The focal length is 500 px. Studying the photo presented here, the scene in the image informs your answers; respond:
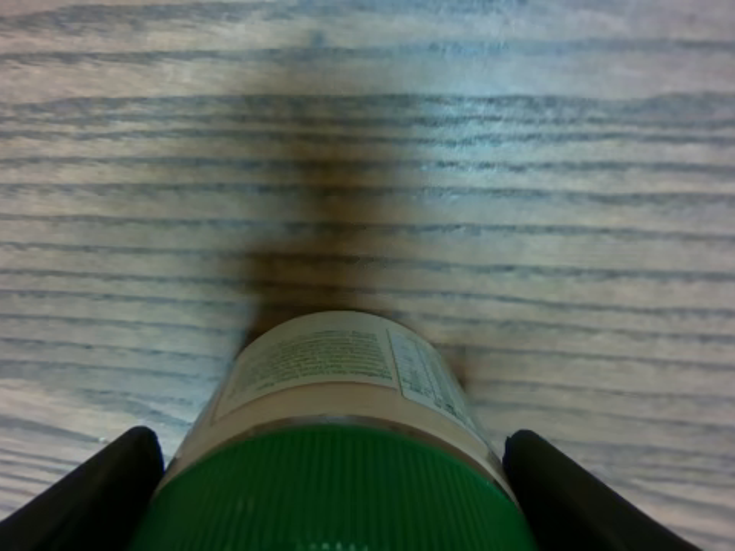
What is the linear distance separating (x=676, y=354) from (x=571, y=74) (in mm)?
77

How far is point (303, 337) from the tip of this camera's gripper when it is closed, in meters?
0.03

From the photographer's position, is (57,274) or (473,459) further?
(57,274)

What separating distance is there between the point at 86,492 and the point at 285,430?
1.14 inches

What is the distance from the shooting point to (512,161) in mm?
124

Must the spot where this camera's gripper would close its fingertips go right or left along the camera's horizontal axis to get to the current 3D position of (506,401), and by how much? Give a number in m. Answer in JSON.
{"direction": "right", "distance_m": 0.043}

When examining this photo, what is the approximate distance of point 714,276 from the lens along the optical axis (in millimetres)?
130

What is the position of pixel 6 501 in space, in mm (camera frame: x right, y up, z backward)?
(-109, -68, -143)

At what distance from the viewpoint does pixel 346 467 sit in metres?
0.06

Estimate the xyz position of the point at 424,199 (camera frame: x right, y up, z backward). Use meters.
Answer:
(0.014, 0.019, -0.125)

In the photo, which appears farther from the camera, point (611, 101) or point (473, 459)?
point (611, 101)

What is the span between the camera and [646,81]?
0.12 m

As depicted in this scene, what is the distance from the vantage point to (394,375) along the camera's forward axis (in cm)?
8.7

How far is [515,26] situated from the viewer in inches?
4.61

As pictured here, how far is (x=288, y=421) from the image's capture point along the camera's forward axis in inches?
2.71

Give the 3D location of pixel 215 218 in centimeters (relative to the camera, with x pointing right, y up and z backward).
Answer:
(-3.9, 1.5, -12.6)

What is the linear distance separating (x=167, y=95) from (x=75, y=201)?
0.121 feet

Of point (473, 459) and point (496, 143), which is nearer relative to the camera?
point (473, 459)

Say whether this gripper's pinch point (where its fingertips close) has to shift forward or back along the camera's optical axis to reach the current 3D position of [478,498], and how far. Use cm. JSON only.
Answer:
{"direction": "back", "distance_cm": 3.0}

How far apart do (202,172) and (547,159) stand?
0.280 feet

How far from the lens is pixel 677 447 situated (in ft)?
0.46

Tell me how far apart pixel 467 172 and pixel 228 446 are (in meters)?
0.09

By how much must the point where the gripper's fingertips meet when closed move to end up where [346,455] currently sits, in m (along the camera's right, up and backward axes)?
(0.003, 0.012, 0.032)

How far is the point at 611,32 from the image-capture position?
4.63 inches

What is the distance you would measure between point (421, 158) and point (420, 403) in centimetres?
6.6
